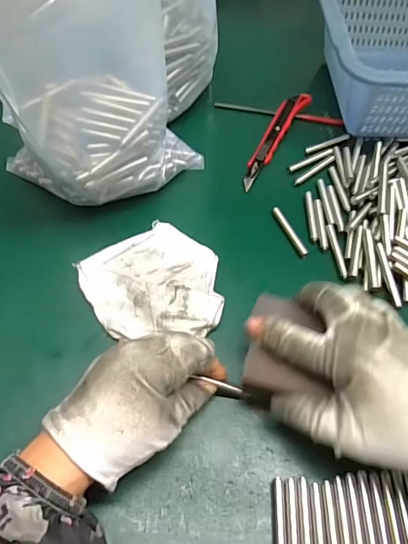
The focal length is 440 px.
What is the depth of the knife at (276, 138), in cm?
46.9
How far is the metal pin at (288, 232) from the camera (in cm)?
40.2
